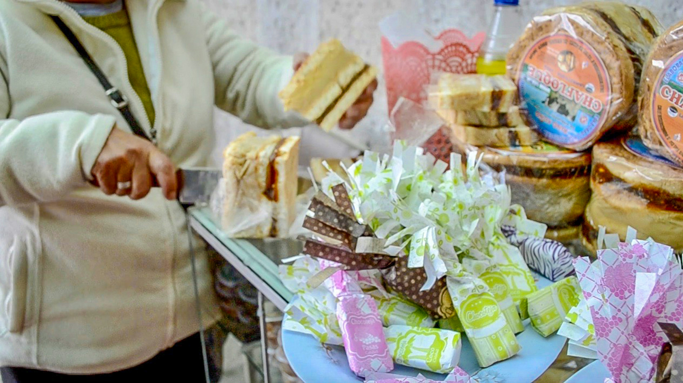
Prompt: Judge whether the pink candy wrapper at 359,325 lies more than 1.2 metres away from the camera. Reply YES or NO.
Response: NO

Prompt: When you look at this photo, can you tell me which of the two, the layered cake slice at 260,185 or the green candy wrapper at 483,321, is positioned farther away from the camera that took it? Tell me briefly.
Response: The layered cake slice is more distant.

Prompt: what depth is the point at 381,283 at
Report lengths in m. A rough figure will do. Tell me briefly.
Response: Close to 0.70 metres.

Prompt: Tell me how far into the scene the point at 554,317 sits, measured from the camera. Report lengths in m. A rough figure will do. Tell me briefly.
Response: It's roughly 0.67 metres from the lens.

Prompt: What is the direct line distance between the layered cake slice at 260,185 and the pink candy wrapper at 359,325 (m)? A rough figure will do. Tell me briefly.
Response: About 0.34 metres.

